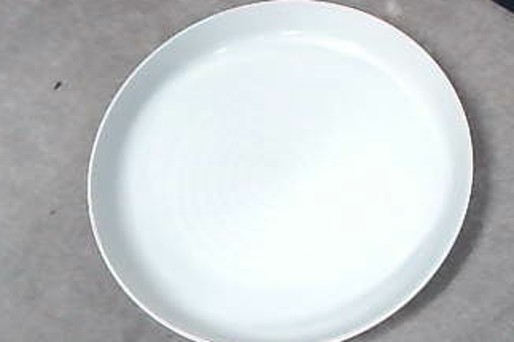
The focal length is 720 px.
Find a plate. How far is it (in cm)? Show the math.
Position in the image: (279, 186)
Edges: (89, 177), (470, 177)
Apparent size = 470 - 89 = 381 px
True size ≈ 18.5 cm
Depth = focal length · true size / apparent size = 720 · 18.5 / 381 = 35.0 cm
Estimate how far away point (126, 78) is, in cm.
39.8
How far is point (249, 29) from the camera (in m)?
0.384
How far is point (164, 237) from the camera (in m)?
0.357
